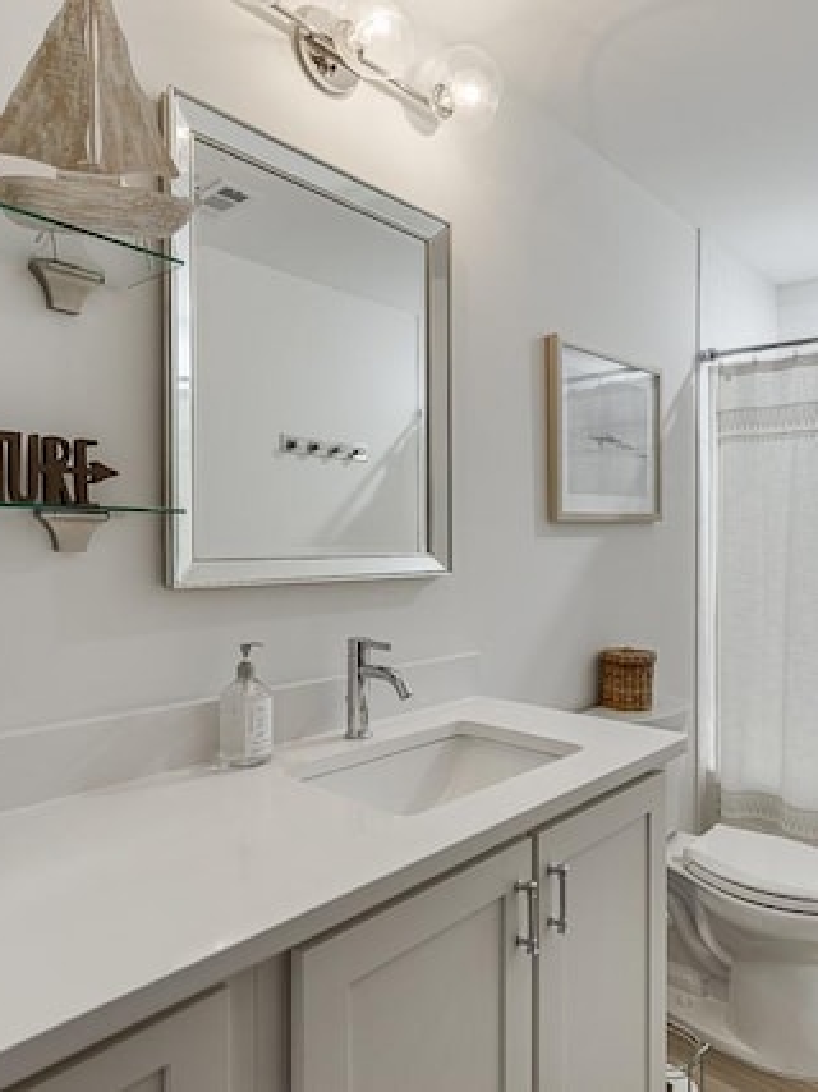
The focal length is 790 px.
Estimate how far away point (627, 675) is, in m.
2.180
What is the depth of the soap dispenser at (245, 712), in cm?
126.0
